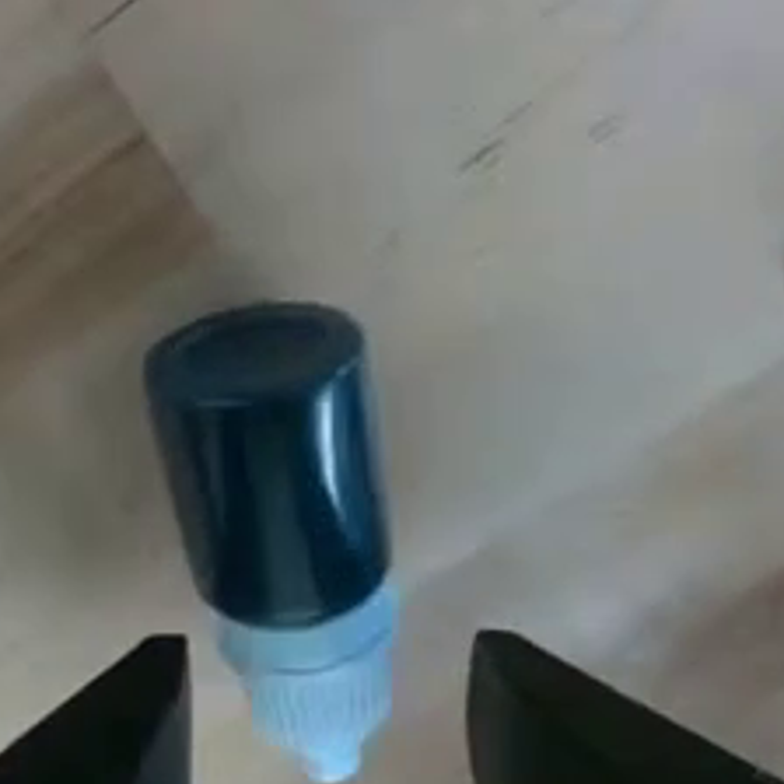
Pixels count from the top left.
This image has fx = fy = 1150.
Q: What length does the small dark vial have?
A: 4.6 centimetres.
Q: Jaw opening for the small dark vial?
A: 1.7 centimetres.
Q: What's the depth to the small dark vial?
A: 9.3 centimetres.
